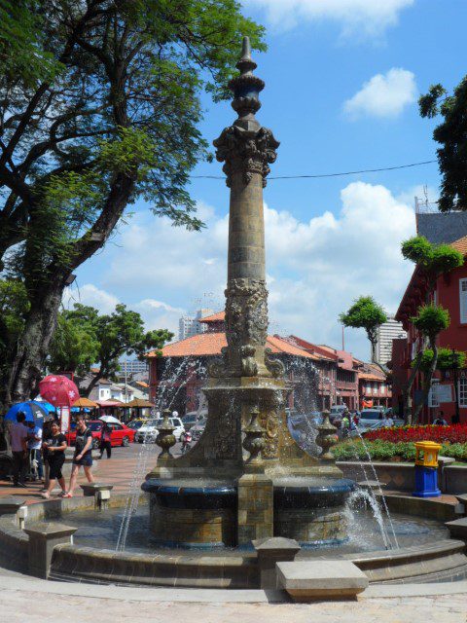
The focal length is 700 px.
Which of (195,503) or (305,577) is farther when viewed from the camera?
(195,503)

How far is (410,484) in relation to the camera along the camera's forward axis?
1656 centimetres

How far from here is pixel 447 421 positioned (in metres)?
33.6

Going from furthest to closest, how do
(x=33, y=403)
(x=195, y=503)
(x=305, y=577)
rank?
(x=33, y=403) → (x=195, y=503) → (x=305, y=577)

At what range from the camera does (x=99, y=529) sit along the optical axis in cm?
1052

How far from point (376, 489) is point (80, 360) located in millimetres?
37568

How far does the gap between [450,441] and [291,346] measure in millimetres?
54500

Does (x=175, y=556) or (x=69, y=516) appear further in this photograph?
(x=69, y=516)

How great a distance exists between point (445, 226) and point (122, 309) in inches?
991

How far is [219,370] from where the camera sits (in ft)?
37.3

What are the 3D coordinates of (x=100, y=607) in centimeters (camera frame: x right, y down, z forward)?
(-114, 254, 596)

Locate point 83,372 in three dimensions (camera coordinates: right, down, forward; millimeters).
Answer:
(-11915, 4820, 55219)

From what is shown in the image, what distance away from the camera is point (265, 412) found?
10.9 m

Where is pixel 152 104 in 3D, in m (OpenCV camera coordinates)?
(-2.54, -6.46, 21.75)

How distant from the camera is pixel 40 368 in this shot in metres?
19.9

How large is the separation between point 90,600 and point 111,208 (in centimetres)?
1504

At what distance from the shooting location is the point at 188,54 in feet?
73.6

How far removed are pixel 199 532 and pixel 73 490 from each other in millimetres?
6969

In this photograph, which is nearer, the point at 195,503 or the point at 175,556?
the point at 175,556

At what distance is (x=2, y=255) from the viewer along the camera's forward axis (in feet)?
65.4

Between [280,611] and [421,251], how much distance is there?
86.3 ft

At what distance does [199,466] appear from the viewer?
10914 mm

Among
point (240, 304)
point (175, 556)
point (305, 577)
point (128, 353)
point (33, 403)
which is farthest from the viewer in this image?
point (128, 353)
